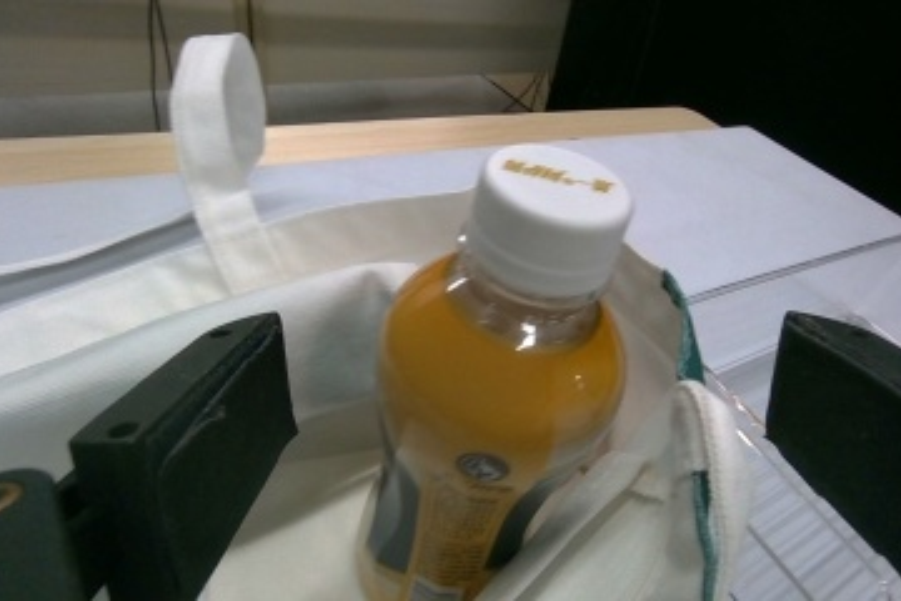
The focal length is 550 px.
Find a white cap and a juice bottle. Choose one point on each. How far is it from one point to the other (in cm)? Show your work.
White cap: at (551, 206), depth ≈ 9.3 cm
Juice bottle: at (499, 344), depth ≈ 10.7 cm
Gap across the image ≈ 2.6 cm
Depth gap = 10.7 - 9.3 = 1.4 cm
Total distance = √(gap across the image² + depth gap²) = √(2.6² + 1.4²) = 3.0 cm
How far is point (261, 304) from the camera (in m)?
0.172
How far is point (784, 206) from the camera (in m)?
0.507
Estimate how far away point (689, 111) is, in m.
0.717
